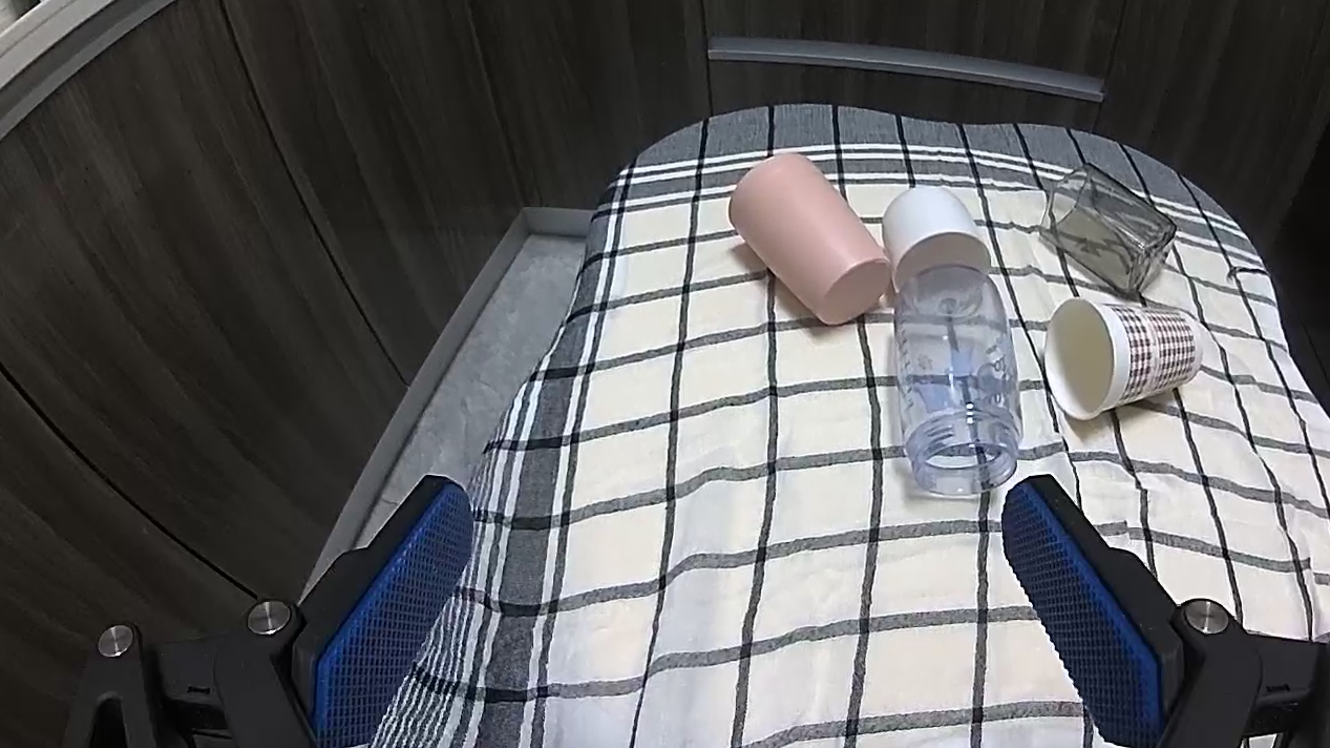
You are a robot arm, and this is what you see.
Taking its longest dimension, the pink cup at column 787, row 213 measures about 121 mm.
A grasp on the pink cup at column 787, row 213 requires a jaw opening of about 66 mm.
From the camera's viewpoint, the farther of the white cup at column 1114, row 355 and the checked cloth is the white cup.
